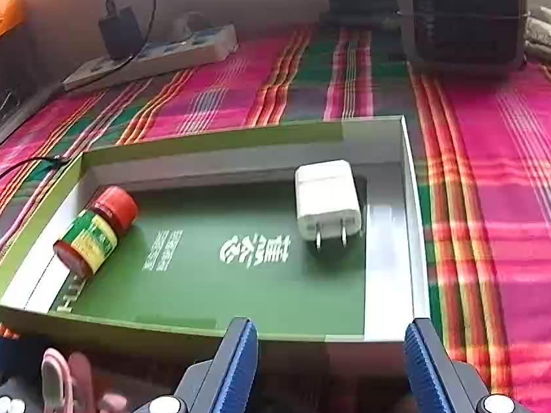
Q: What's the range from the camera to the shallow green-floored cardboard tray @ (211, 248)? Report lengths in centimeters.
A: 22.4 cm
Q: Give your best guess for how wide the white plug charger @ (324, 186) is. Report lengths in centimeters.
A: 3.2 cm
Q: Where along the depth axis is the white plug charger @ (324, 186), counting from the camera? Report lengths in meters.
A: 0.217 m
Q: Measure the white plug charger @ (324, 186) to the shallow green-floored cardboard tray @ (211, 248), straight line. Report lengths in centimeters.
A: 7.3 cm
